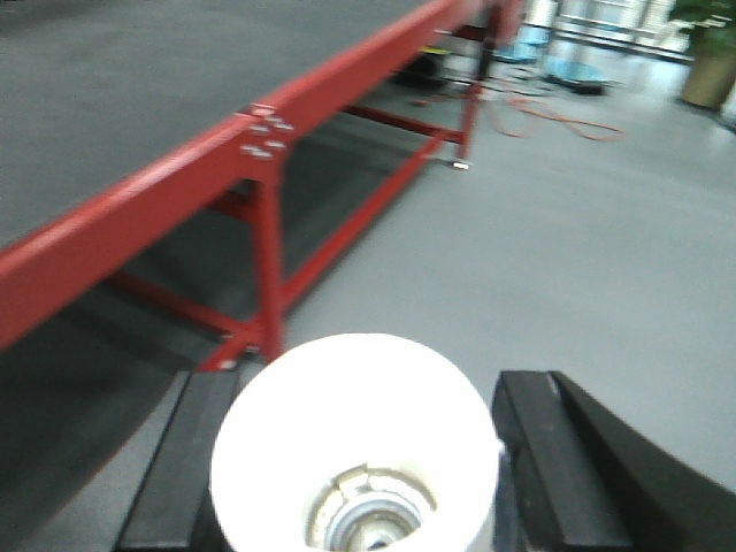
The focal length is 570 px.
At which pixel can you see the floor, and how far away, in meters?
[553,253], 1.897 meters

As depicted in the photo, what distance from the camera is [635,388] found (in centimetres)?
149.7

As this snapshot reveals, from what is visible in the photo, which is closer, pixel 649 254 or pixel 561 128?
pixel 649 254

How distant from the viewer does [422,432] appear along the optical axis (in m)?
0.128

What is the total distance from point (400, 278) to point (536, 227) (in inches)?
22.23

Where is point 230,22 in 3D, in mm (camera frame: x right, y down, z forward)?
(-319, -552, 1349)

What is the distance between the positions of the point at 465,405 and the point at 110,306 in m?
1.703

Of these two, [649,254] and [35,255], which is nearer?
[35,255]

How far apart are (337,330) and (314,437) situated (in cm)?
149.5

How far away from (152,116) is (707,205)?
6.567 feet

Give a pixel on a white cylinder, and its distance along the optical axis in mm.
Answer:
[345,397], 135 mm

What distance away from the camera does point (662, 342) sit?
5.318 feet

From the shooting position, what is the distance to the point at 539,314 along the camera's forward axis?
5.533 feet

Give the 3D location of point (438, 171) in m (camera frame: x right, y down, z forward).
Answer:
(0.284, -0.339, 2.259)

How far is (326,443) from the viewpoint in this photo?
0.426ft

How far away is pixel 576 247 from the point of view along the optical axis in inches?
75.85

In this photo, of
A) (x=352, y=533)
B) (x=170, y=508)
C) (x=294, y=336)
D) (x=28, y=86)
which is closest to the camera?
(x=170, y=508)

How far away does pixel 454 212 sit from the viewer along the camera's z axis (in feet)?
6.751

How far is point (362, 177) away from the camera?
2221 mm
